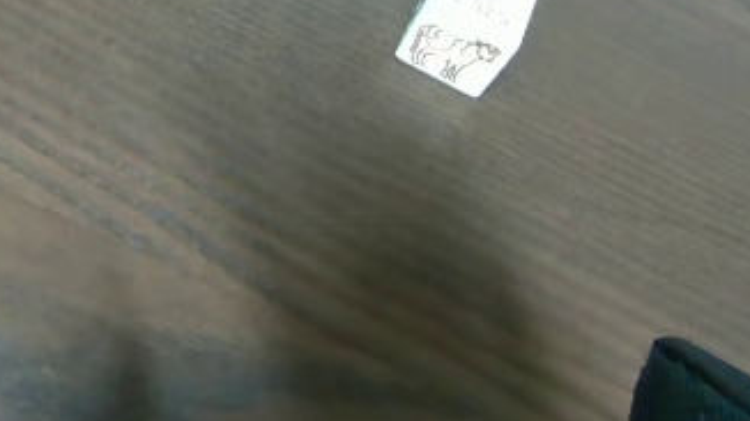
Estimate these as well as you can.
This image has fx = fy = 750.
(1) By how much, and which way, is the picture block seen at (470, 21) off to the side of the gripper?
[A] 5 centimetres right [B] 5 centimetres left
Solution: [A]
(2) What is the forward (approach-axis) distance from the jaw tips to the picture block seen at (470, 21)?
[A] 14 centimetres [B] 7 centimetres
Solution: [A]
